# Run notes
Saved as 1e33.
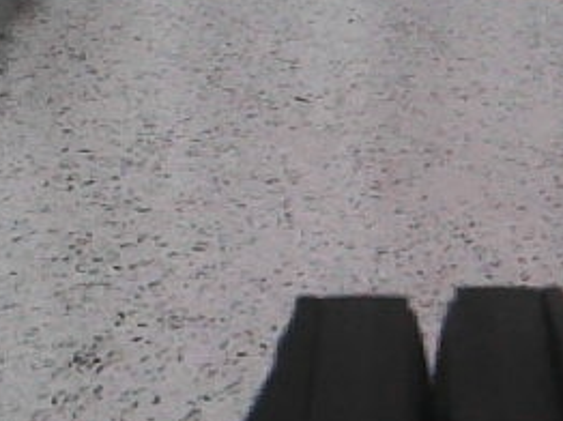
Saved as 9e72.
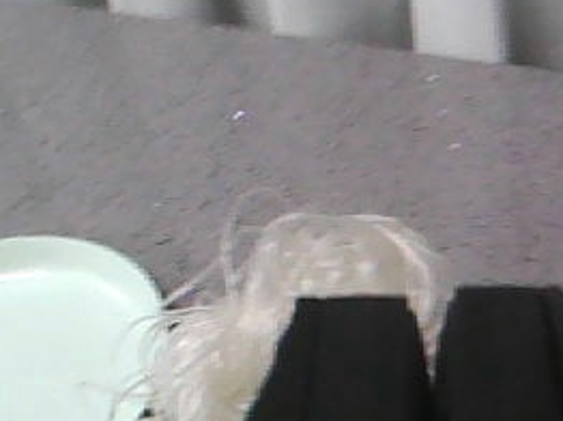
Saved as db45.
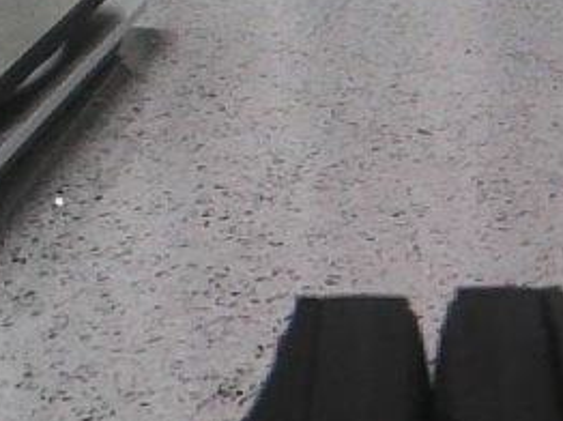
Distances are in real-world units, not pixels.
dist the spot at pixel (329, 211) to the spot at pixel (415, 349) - 22.0 cm
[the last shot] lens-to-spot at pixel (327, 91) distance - 39.2 cm
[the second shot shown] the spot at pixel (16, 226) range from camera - 64.7 cm
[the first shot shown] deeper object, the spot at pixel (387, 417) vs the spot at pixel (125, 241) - The spot at pixel (125, 241)
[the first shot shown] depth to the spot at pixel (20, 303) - 26.9 cm
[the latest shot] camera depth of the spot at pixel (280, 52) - 42.8 cm
